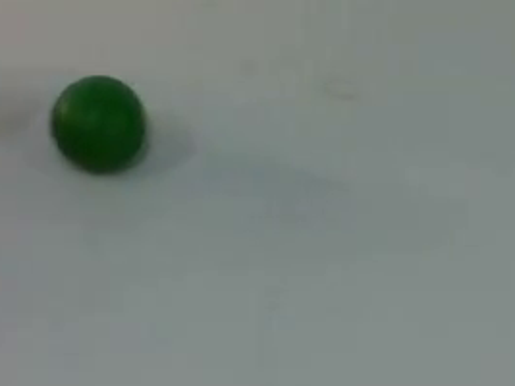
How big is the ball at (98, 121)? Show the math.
Actual span ~ 4.5 cm
Edges: (98, 76), (98, 172)
Span in the image = 172 - 76 = 96 px
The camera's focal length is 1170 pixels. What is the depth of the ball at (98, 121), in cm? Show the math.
Depth = focal length * actual span / span in the image = 1170 * 4.5 / 96 = 54.8 cm
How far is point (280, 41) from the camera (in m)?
0.641
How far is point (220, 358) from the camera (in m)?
0.498
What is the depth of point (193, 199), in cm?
56.2
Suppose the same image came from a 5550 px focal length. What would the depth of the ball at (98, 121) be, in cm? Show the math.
Depth = focal length * actual span / span in the image = 5550 * 4.5 / 96 = 260.2 cm
